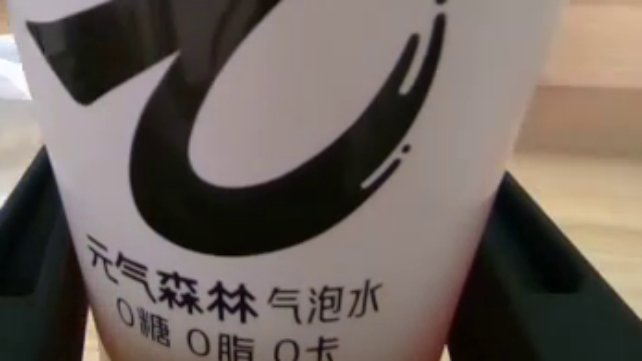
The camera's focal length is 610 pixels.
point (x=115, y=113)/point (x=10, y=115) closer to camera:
point (x=115, y=113)
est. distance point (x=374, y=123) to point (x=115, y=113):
2.7 centimetres
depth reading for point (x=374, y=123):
6.4 centimetres
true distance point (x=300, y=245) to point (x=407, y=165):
1.5 centimetres
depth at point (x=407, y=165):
6.8 centimetres
